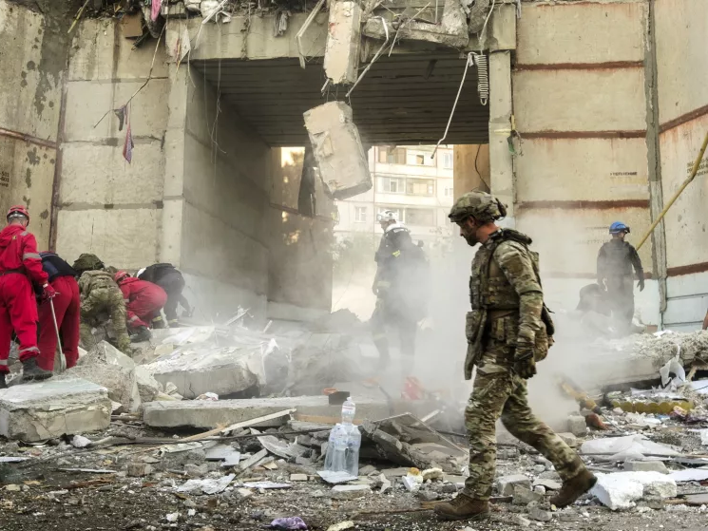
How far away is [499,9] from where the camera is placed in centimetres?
1008

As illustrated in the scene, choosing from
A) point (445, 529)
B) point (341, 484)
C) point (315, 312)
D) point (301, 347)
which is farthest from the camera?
point (315, 312)

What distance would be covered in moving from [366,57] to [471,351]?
7136 mm

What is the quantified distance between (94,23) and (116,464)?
30.9 feet

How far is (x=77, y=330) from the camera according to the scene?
6722 mm

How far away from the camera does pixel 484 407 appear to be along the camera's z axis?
3.51 meters

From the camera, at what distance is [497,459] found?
189 inches

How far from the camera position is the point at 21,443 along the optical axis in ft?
16.6

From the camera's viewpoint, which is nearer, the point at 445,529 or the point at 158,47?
the point at 445,529

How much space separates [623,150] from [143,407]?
8075 millimetres

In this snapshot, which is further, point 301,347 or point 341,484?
point 301,347

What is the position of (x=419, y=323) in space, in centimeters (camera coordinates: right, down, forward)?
(83, 73, 850)

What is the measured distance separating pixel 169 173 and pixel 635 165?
23.5 feet

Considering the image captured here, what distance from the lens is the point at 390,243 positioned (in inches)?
293

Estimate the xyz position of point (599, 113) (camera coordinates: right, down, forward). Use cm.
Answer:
(380, -235, 1036)

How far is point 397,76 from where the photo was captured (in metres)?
10.8

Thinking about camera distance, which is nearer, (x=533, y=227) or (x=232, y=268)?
(x=533, y=227)

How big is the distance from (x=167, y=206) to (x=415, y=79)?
4.41 metres

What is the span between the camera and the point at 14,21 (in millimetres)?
11141

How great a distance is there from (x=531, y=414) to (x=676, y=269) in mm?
7479

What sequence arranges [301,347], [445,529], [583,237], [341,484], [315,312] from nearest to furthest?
1. [445,529]
2. [341,484]
3. [301,347]
4. [583,237]
5. [315,312]

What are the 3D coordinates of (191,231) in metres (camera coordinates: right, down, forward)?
(-2.52, -0.53, 10.57)

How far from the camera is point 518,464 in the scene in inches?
183
